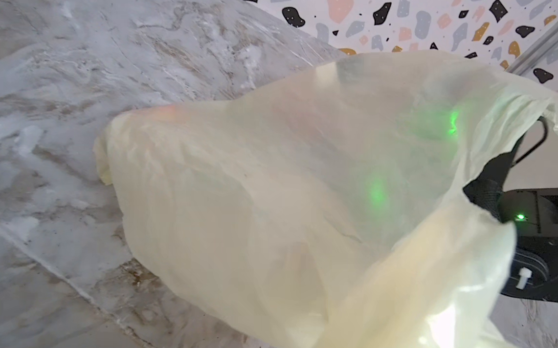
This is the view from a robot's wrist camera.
The camera is separated from the spot at pixel [49, 28] by 14.1 inches.
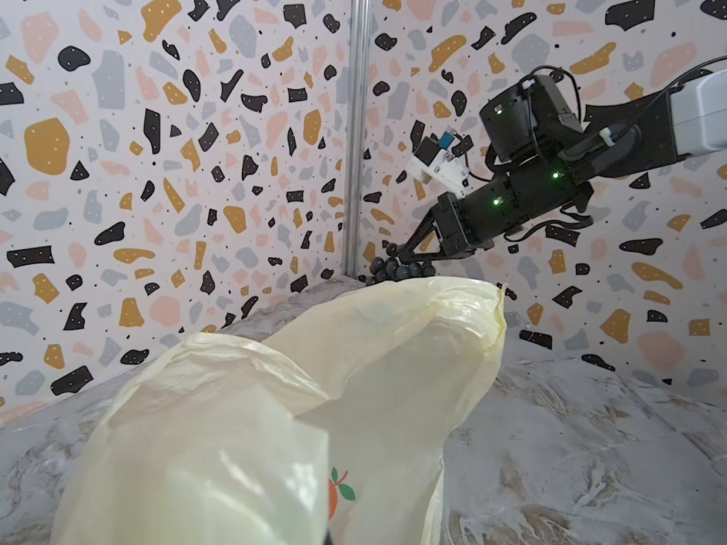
The camera is separated from the spot at pixel [597, 161] by 16.2 inches.
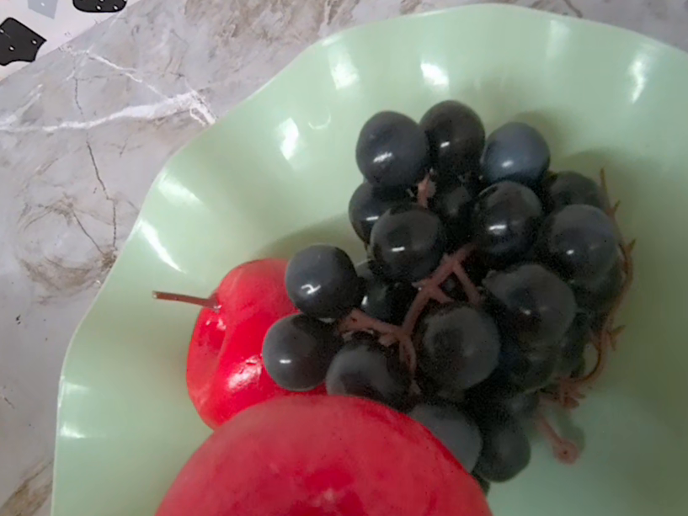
The camera is separated from the red apple at [307, 480] by 3.1 inches.
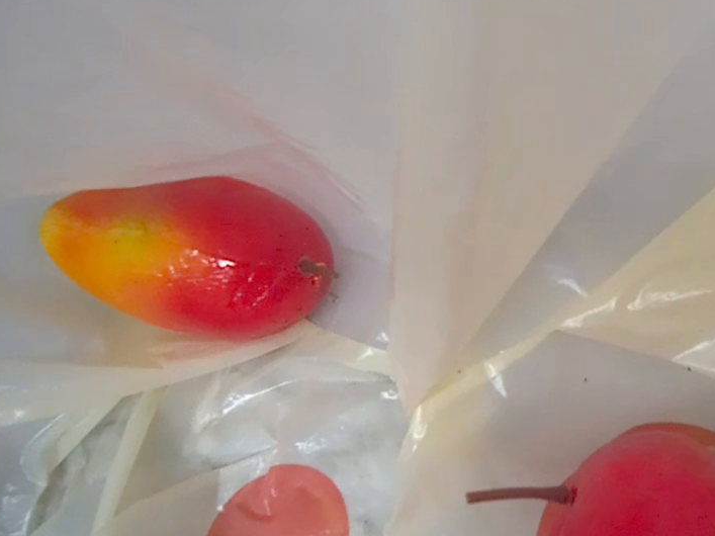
The camera is separated from the red-yellow mango-like fruit at [190, 258] by 8.1 inches.
